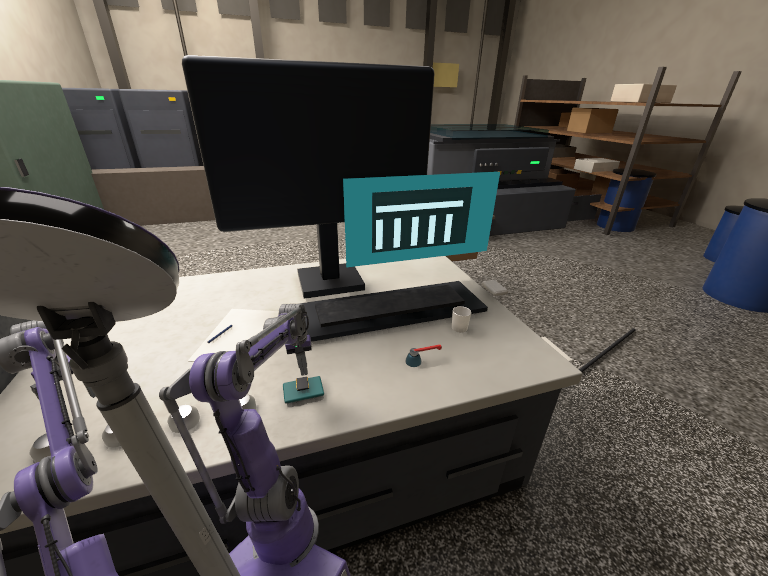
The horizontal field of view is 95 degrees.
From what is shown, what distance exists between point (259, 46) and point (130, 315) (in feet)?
28.14

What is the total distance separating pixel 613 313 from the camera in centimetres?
328.4

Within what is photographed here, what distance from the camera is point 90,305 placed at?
16.64 inches

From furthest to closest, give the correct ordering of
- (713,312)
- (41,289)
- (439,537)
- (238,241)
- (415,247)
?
(238,241)
(713,312)
(415,247)
(439,537)
(41,289)

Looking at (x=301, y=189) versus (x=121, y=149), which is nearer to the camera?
(x=301, y=189)

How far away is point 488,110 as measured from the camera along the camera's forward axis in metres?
9.71

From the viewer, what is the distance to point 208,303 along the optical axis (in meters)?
1.82

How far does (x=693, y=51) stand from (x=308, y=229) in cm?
650.2

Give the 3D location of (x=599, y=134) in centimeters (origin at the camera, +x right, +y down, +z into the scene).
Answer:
(337.3, -240.2, 552.9)

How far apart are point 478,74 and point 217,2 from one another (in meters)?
5.96

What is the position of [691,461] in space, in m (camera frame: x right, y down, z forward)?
(1.696, 0.957, 1.948)

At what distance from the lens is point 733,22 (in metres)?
4.95

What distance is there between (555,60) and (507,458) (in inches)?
364.43

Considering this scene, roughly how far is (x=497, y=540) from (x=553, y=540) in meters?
0.25

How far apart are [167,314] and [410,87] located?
157.5cm

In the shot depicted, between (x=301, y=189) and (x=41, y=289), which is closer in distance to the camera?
(x=41, y=289)

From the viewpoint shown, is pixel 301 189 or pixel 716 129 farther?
pixel 716 129

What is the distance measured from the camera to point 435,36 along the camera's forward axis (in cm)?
846.6

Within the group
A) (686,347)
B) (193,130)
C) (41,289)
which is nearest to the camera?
(41,289)

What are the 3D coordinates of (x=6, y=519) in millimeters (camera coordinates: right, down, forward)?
(-637, 391, 596)

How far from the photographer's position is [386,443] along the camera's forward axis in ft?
4.25

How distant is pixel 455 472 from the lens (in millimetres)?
1447

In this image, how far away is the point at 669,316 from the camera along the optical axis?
10.684 feet
